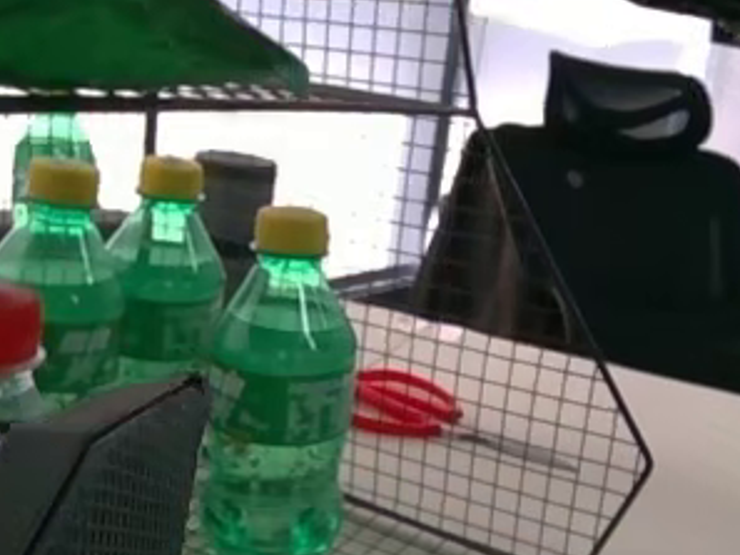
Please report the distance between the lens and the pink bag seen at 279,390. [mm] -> No pink bag visible.
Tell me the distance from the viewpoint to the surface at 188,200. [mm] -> 458
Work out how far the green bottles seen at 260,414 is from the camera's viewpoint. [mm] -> 381
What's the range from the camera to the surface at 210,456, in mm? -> 398
